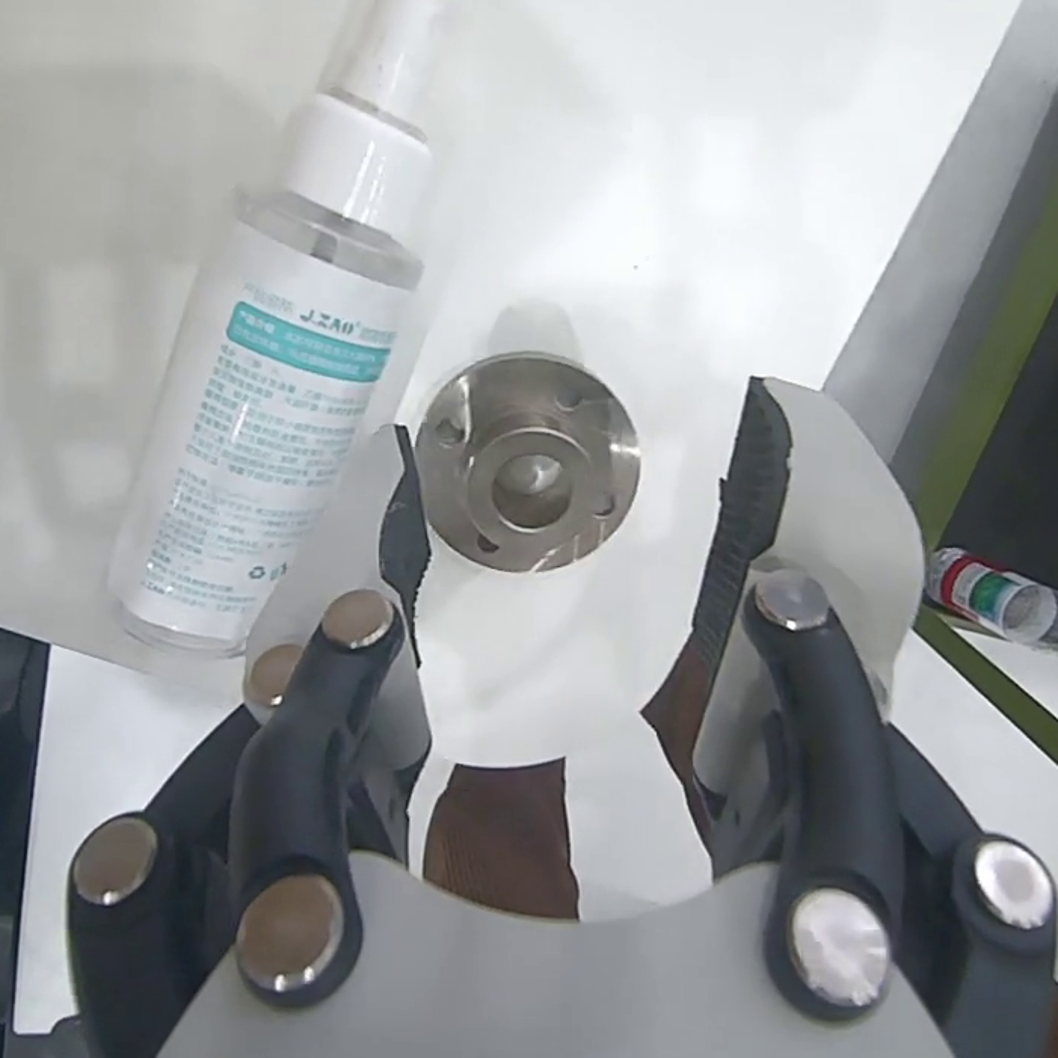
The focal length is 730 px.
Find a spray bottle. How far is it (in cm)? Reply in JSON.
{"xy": [293, 403], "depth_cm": 14.5}
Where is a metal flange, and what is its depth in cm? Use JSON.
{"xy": [532, 482], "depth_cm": 17.2}
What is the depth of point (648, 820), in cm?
95.8
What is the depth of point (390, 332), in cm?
15.3
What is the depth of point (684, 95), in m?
0.164
